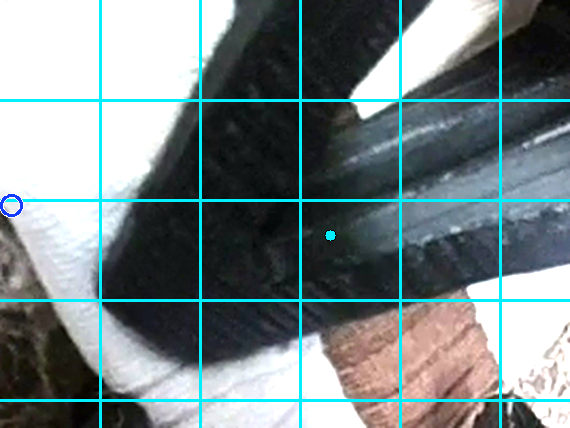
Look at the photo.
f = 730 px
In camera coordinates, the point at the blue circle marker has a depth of 6.8 centimetres.
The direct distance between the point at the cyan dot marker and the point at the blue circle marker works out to 3.2 centimetres.
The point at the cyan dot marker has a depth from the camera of 7.1 centimetres.
